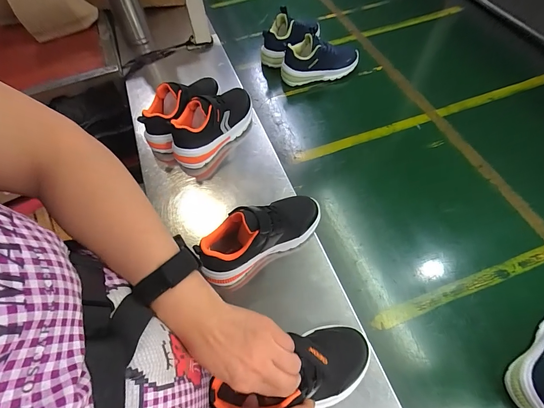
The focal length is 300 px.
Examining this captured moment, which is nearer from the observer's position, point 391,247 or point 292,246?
point 292,246

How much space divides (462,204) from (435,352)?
28.4 cm

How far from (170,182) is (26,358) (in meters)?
0.459

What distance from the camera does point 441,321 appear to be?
46.3 cm

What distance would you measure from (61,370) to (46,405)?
0.070 ft

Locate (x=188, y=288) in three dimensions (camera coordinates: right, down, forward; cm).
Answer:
(-7.9, 8.0, 28.6)

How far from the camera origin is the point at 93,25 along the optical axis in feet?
2.617

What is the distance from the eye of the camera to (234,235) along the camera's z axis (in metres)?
0.481

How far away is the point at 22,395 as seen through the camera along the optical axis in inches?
6.00

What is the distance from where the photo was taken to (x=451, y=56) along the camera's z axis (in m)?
1.075

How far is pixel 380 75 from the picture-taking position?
790 millimetres

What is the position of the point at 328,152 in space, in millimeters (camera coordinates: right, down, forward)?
(121, -111, 651)

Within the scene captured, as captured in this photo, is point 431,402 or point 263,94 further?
point 263,94

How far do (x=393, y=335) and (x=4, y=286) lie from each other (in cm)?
46.8

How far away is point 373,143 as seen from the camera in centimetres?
66.4

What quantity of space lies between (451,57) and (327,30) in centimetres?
49.7

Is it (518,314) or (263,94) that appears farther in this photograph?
(263,94)

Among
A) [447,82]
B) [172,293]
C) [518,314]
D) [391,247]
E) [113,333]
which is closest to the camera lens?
[113,333]

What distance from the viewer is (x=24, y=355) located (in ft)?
0.509

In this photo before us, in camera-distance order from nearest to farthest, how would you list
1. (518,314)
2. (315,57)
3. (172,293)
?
(172,293) → (518,314) → (315,57)

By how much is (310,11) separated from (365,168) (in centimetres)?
74.7

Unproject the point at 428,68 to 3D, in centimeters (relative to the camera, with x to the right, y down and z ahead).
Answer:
(59.1, -51.2, 114.6)

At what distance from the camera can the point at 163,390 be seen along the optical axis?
243 millimetres
